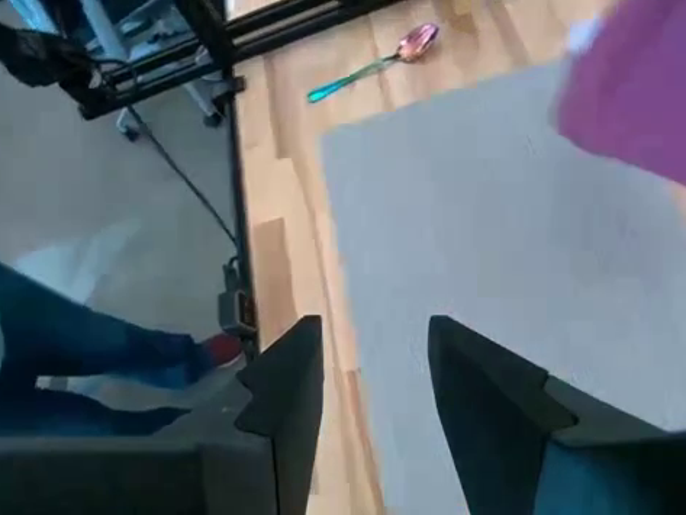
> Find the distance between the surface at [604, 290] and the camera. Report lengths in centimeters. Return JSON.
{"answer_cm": 48.5}
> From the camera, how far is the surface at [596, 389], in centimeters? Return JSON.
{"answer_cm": 45.5}
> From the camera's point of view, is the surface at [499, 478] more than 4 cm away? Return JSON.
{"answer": true}
